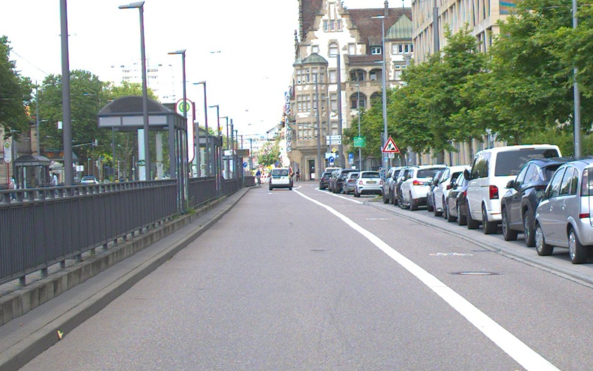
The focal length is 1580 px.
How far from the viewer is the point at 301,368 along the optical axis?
38.2 feet

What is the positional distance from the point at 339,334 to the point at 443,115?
6196 cm

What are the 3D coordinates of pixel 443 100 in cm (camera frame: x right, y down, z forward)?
(703, -401, 7545)

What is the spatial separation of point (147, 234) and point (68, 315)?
12.2m

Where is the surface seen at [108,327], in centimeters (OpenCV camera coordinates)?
(-174, 131, 1477)

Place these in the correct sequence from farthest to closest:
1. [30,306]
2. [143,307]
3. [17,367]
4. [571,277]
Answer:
[571,277] > [143,307] > [30,306] > [17,367]

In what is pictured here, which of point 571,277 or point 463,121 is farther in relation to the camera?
point 463,121

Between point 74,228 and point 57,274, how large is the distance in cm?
147

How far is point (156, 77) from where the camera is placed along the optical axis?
33087 millimetres

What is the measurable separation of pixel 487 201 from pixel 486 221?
79 cm

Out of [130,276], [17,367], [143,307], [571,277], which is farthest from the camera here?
[571,277]

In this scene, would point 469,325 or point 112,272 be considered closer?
point 469,325

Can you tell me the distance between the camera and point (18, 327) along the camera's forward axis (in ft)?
44.4

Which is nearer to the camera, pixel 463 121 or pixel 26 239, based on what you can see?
pixel 26 239

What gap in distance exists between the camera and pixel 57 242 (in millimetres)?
17323

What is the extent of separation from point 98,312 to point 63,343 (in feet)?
7.91

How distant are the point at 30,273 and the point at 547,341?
202 inches

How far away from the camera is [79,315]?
14.8m

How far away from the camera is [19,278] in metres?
14.8

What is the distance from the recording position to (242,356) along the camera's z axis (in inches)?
491

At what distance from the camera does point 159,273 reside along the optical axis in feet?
73.4

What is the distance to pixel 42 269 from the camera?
16.2 metres

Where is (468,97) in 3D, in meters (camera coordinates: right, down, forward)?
(8.12, -4.12, 74.18)
